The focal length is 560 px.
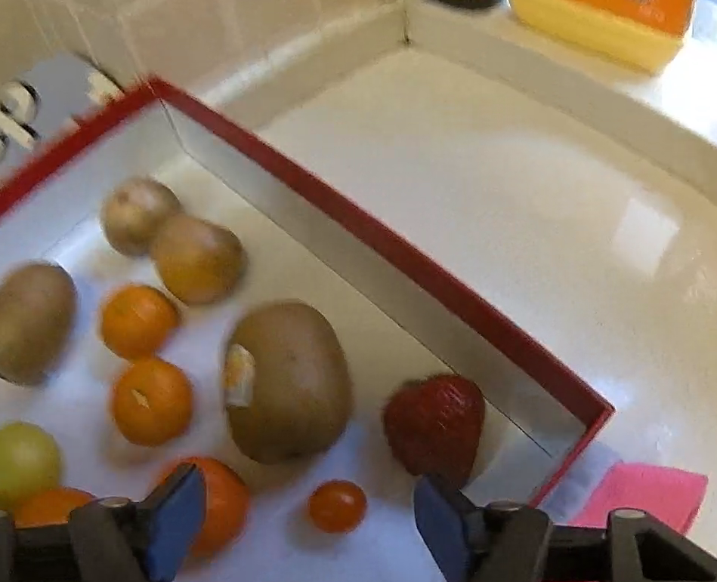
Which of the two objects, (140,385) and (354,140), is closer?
(140,385)

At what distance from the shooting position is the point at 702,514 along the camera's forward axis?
230 mm

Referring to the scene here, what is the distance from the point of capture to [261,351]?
21.3cm

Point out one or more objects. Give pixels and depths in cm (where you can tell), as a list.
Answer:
- cherry tomato [338, 505]: 20.9 cm
- strawberry [434, 423]: 20.8 cm
- red-rimmed white box [371, 231]: 23.2 cm
- pink cloth [638, 495]
- sticker [239, 376]: 21.1 cm

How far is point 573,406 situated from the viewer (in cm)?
19.0

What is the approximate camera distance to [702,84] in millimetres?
363

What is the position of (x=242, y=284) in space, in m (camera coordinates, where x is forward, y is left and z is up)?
(0.294, 0.061, 0.004)

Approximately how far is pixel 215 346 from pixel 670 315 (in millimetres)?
257

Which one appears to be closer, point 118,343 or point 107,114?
point 118,343

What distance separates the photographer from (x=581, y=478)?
23.1 cm

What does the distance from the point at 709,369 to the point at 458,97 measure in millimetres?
270

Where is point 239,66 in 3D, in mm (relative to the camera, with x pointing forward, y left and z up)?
(378, 82, 163)

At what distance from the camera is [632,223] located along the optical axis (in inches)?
13.38

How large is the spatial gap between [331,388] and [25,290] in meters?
0.165

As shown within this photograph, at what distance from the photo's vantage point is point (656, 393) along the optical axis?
0.883 ft

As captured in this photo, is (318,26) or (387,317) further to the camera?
(318,26)

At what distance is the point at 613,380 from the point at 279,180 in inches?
7.79

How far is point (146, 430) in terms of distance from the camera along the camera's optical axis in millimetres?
230
